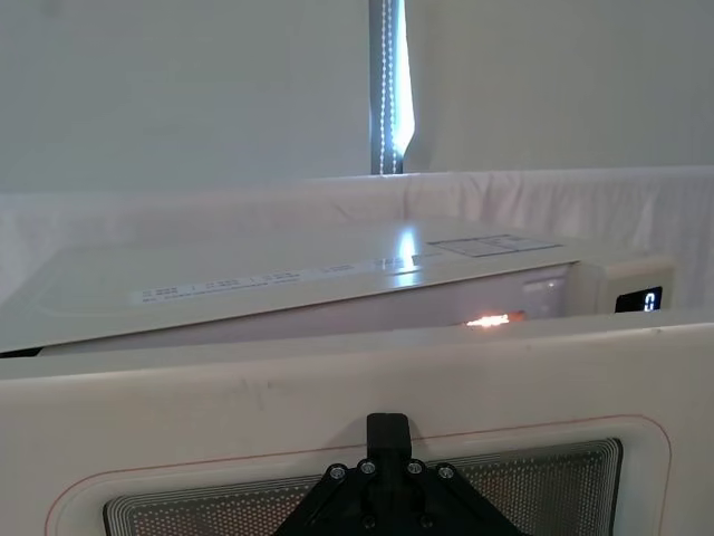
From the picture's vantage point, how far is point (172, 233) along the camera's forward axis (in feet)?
1.56

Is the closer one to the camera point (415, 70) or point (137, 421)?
point (137, 421)

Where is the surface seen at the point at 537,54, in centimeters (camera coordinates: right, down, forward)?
(34.5, -41.7, 85.8)

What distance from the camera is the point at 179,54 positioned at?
0.66 meters

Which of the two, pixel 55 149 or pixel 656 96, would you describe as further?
pixel 656 96

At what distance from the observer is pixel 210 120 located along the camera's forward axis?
693mm

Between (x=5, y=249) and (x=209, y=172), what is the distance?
33.6 centimetres

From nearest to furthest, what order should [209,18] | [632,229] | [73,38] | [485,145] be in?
[73,38]
[209,18]
[632,229]
[485,145]

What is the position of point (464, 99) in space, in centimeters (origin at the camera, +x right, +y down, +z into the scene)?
(19.7, -31.8, 83.5)

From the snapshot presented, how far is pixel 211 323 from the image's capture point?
21.2 centimetres

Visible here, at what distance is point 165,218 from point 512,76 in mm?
707

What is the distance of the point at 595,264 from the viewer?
0.30 m

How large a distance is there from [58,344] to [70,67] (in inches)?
23.12

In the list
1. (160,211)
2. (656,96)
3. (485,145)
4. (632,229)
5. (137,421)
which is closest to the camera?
(137,421)

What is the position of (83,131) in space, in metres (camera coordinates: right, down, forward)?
(-0.397, -0.195, 0.627)

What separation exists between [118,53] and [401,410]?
0.68 metres

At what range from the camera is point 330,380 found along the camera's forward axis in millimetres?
170

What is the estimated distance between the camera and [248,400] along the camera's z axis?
16.7 centimetres

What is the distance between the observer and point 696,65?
98.5cm

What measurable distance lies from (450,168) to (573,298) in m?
0.60

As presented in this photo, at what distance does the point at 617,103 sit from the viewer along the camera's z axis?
0.94 m

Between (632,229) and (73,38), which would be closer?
(73,38)

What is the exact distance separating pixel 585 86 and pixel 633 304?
769mm
